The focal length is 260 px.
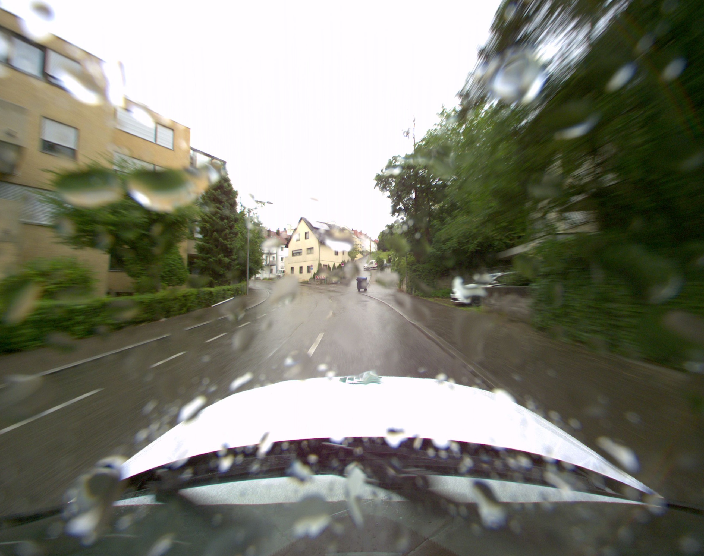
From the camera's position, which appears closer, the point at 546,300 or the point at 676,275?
the point at 676,275

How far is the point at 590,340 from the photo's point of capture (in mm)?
5219

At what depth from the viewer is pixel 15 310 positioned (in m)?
5.38

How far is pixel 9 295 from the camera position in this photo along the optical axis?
652 centimetres

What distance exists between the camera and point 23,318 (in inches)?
219

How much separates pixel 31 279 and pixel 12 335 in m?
2.11

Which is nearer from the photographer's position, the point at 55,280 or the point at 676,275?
the point at 676,275

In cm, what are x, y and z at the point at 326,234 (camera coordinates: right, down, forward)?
(-547, -749, 4778)

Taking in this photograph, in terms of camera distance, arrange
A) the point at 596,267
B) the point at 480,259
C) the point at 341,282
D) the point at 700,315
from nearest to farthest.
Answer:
the point at 700,315
the point at 596,267
the point at 480,259
the point at 341,282

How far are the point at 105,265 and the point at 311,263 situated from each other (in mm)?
34469

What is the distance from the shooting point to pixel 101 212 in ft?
26.6

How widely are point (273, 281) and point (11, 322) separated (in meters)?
49.7

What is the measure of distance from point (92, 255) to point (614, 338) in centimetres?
1717

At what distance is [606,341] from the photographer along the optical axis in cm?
472

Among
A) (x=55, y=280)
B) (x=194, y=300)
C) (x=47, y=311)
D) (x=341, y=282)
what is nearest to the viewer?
(x=47, y=311)

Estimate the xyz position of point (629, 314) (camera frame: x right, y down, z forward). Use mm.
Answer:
(4552, 623, 4401)

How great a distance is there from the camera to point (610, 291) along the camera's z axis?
455cm

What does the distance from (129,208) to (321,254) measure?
36.5m

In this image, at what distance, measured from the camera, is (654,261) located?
13.9 ft

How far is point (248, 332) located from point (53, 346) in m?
4.19

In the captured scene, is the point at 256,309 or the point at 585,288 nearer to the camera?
the point at 585,288

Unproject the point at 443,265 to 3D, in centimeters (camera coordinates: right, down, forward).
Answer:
(598, -72, 1818)

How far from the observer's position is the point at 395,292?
22.4 m
